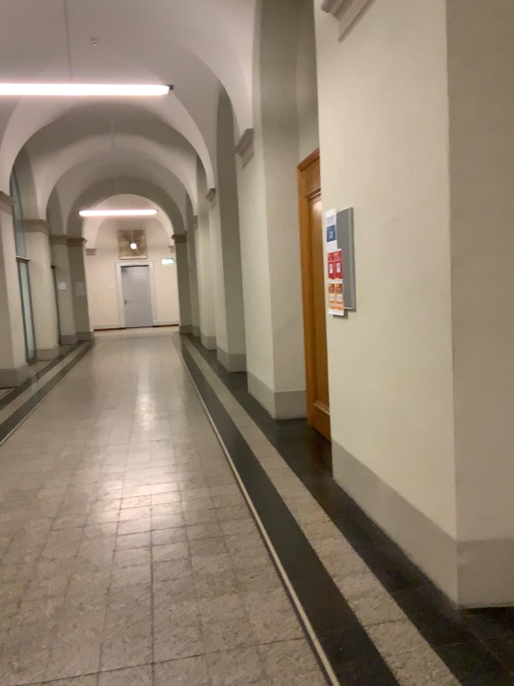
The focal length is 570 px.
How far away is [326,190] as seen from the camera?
3680 mm

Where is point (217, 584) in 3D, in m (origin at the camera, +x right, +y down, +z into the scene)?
(-0.19, 1.18, 2.68)

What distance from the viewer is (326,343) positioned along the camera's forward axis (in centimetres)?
407

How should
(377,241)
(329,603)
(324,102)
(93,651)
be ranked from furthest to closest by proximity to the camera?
(324,102)
(377,241)
(329,603)
(93,651)

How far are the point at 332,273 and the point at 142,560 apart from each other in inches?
80.8

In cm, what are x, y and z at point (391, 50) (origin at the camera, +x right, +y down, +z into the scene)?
(63, -134, 266)

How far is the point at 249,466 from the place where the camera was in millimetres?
4391

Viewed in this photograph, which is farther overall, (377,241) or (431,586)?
(377,241)

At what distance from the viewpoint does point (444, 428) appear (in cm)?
240

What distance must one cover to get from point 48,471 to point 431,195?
3.56 m

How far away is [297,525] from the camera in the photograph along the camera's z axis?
3289 mm

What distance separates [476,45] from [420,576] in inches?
90.1

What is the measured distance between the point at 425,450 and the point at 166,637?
1370 millimetres

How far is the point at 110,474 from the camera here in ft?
14.1

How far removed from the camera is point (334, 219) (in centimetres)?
357

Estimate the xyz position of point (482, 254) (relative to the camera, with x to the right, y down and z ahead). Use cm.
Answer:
(89, -32, 223)

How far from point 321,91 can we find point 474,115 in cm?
173

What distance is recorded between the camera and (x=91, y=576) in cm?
281

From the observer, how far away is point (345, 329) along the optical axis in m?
3.58

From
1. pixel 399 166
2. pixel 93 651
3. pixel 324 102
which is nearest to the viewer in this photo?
pixel 93 651

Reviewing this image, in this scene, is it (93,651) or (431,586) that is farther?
(431,586)

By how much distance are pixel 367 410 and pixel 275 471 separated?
3.98 feet
